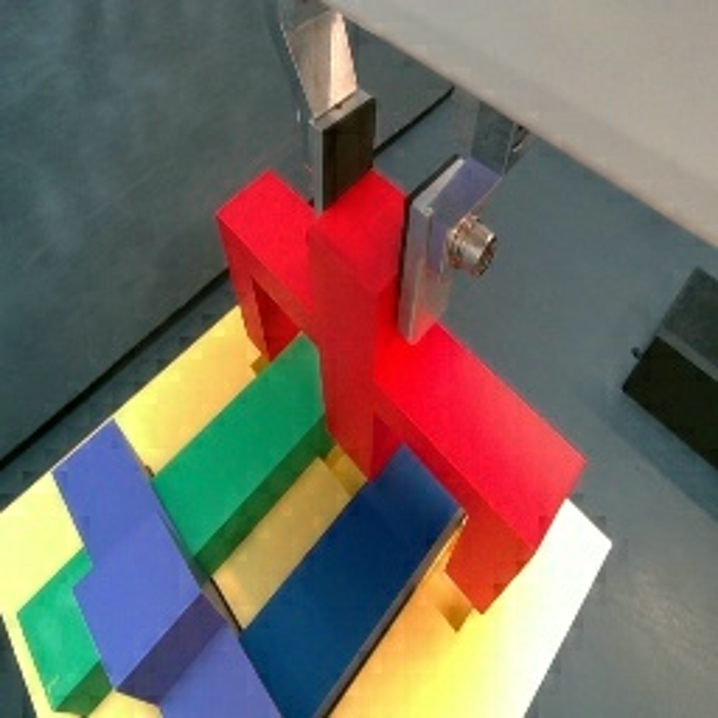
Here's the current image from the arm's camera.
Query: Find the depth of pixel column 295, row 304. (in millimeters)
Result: 169 mm
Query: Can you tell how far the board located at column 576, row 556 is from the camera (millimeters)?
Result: 214 mm
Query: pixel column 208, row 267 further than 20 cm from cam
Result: Yes
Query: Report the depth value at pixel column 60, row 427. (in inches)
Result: 12.4 in
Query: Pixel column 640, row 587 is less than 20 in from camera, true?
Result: Yes
